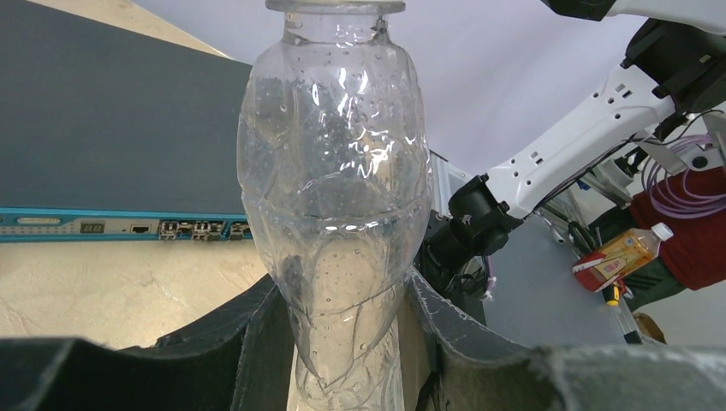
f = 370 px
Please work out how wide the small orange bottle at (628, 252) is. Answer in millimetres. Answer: 70 mm
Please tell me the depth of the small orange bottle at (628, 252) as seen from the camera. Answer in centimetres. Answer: 70.6 cm
